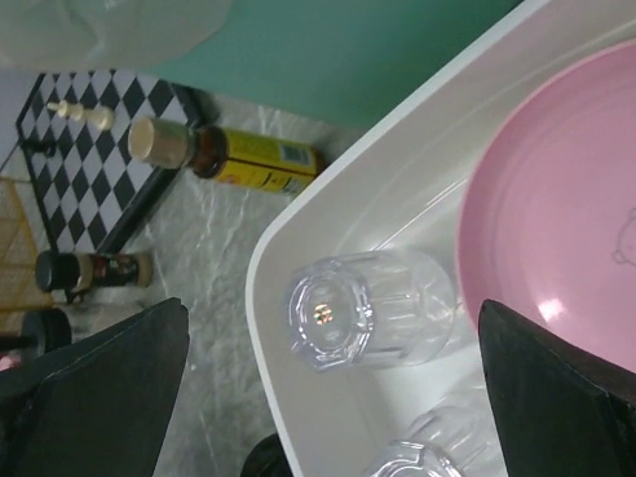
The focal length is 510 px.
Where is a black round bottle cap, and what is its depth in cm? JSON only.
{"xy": [58, 268], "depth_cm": 47.5}
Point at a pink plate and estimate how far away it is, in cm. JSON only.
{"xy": [606, 222], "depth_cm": 27.3}
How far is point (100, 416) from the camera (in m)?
0.10
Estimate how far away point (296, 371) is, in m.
0.35
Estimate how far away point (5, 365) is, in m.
0.52
